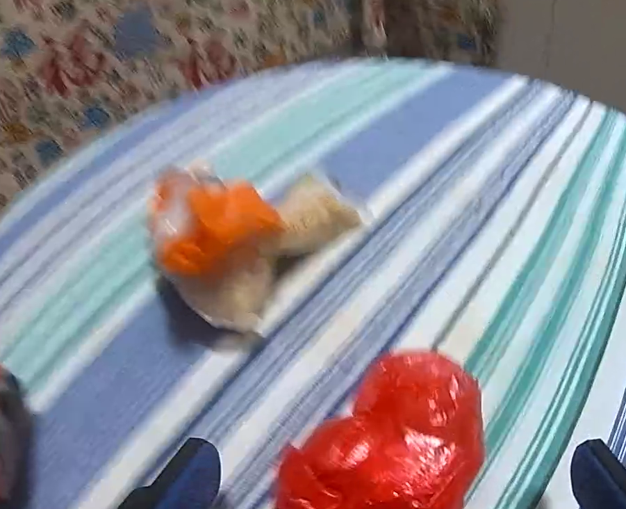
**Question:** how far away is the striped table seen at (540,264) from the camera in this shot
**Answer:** About 18.4 cm from the camera.

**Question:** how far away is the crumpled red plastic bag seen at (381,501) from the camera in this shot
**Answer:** About 9.0 cm from the camera.

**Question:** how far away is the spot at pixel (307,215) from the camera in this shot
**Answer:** About 20.2 cm from the camera.

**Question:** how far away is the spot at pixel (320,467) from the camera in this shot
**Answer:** About 10.0 cm from the camera.

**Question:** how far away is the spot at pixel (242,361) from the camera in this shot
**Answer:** About 17.6 cm from the camera.

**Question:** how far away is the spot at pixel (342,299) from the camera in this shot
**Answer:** About 19.1 cm from the camera.

